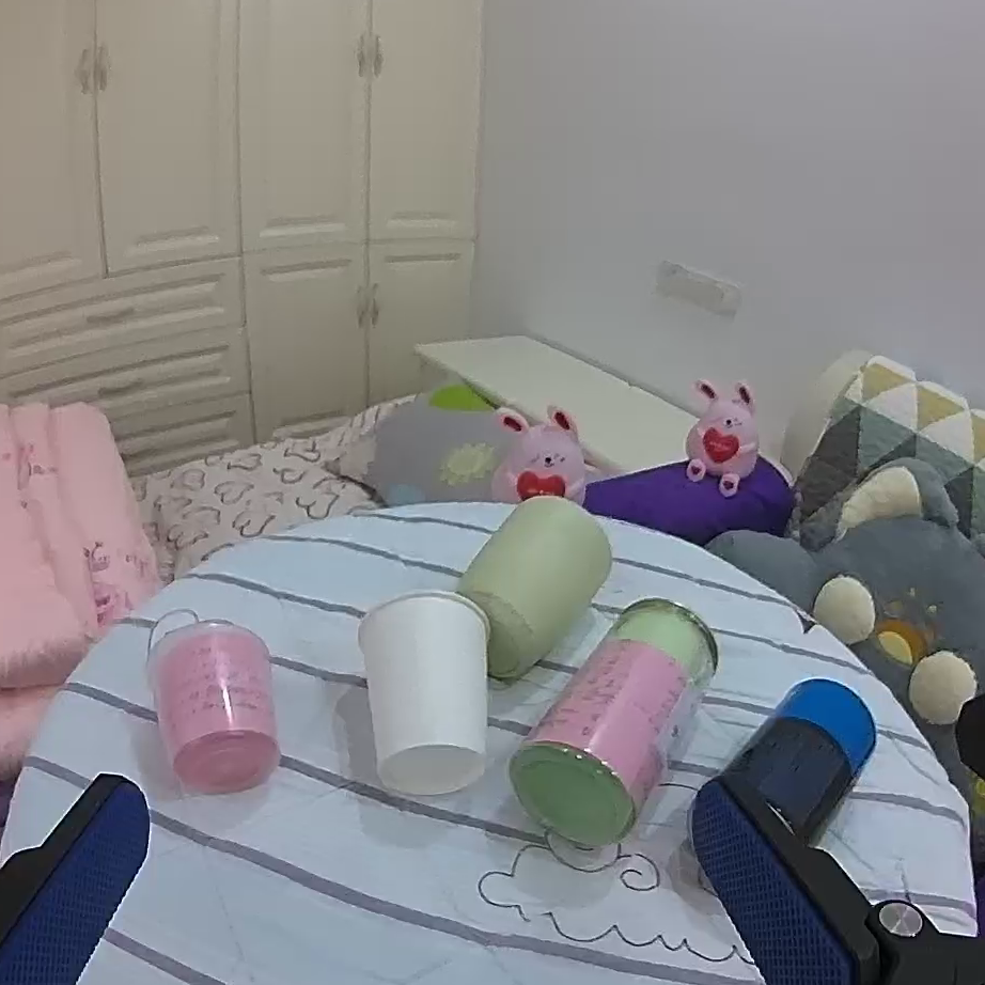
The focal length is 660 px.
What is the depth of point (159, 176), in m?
1.45
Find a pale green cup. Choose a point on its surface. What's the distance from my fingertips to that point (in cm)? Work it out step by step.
Where the fingertips would meet: pixel (414, 761), depth ≈ 13.1 cm
Pale green cup: pixel (540, 574), depth ≈ 38.3 cm
Forward = object depth − fingertip depth = 38.3 − 13.1 = 25.2 cm
Right of the fingertips ≈ 7.3 cm
Down from the fingertips ≈ -4.4 cm
Straight-line distance = √(forward² + right² + down²) = √(25.2² + 7.3² + (-4.4)²) = 26.6 cm
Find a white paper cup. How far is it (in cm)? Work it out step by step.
Location: (421, 641)
Edge pixels: (423, 592), (423, 796)
Span in the image = 796 − 592 = 204 px
Real span ≈ 10.5 cm
Distance = focal length × real span / span in the image = 660 × 10.5 / 204 = 34.0 cm
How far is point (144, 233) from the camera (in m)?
1.53
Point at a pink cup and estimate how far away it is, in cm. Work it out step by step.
Location: (207, 670)
Edge pixels: (199, 624), (238, 790)
Span in the image = √((238 − 199)² + (790 − 624)²) = 171 px
Real span ≈ 8.8 cm
Distance = focal length × real span / span in the image = 660 × 8.8 / 171 = 34.0 cm
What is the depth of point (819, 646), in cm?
41.9
